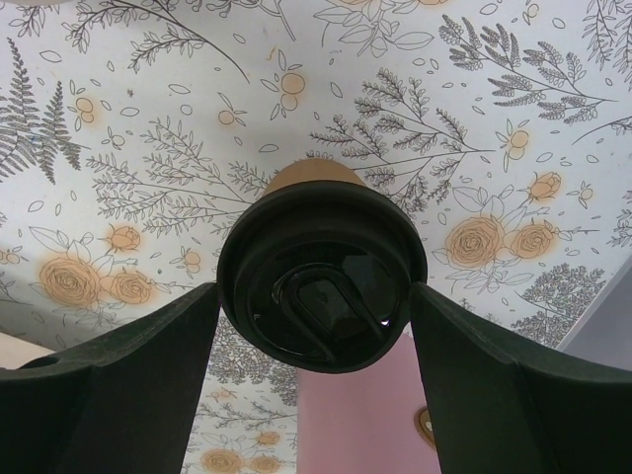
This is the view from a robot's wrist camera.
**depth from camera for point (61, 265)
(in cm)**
26.1 cm.

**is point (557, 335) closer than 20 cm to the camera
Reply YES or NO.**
NO.

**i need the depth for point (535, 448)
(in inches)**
2.6 in.

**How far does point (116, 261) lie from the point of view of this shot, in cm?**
26.1 cm.

